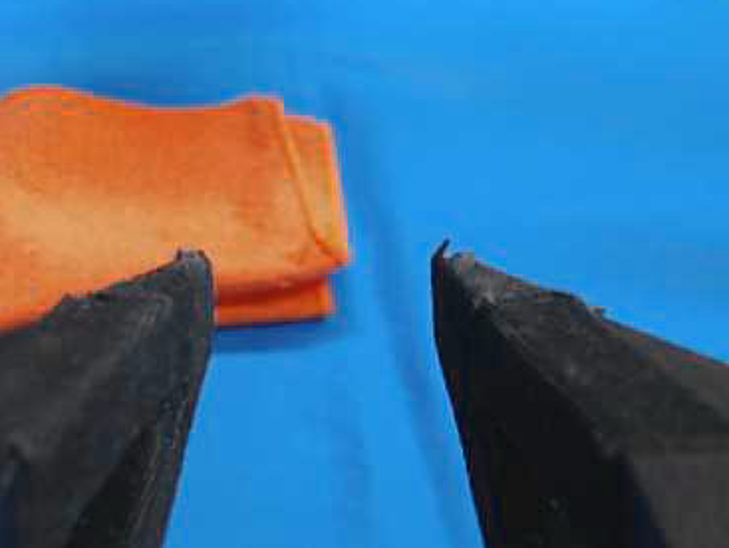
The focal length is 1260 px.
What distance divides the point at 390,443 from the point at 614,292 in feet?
0.420

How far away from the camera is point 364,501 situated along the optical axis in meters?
0.433

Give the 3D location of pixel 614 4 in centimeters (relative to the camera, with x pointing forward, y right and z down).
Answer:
(71.7, 14.1, -15.2)

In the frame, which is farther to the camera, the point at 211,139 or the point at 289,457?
the point at 211,139

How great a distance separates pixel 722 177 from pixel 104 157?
11.06 inches

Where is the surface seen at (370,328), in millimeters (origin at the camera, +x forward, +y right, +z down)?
(498, 2, 21)

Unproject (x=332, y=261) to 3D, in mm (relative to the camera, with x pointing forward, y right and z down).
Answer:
(495, -12, -5)

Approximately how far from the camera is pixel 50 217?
50.6 centimetres

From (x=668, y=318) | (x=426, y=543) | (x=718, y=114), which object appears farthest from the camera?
(x=718, y=114)

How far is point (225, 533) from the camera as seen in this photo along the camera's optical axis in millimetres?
420

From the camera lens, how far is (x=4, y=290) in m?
0.472

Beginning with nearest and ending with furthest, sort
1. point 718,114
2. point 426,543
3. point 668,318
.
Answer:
point 426,543 < point 668,318 < point 718,114

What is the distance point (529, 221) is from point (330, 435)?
15.6cm

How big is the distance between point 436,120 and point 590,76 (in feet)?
0.307

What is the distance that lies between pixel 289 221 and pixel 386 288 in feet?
0.158

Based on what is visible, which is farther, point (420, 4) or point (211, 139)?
point (420, 4)

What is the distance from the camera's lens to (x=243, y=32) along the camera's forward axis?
676mm

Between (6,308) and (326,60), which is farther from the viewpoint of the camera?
(326,60)

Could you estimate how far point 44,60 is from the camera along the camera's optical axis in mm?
645

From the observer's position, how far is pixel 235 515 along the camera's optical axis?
0.425m

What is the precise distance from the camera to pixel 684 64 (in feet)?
2.197

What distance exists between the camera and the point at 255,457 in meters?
0.445

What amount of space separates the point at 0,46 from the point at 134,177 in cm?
17.0
